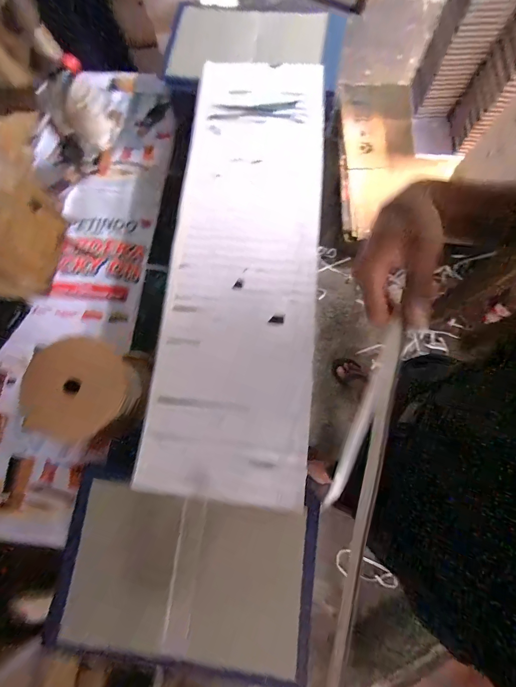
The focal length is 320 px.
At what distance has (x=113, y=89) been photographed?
0.759 meters

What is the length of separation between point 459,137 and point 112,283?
1.618 meters

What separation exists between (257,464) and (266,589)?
181 mm

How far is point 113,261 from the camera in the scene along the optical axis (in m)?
0.624

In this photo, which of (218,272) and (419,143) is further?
(419,143)

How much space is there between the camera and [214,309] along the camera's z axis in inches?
17.10

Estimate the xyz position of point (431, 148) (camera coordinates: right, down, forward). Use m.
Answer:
(0.800, -0.899, 1.474)

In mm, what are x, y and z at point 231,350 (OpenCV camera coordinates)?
(-34, 9, 419)

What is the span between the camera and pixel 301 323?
0.427m

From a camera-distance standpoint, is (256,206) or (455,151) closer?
(256,206)

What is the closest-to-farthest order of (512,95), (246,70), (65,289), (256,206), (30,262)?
(30,262), (256,206), (246,70), (65,289), (512,95)

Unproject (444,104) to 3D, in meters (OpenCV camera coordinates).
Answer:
(0.788, -1.011, 1.351)

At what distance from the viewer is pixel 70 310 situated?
1.954ft

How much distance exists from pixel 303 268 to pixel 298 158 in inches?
7.81

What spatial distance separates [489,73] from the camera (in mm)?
1198

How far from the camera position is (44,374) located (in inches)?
19.15

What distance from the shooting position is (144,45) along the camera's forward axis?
1445mm

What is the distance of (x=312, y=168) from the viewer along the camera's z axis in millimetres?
503

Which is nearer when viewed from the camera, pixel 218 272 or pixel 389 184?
pixel 218 272

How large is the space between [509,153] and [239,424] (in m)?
1.353

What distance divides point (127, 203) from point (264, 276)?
15.79 inches

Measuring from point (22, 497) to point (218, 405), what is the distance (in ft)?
1.282

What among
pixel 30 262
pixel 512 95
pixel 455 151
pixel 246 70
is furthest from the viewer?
pixel 455 151
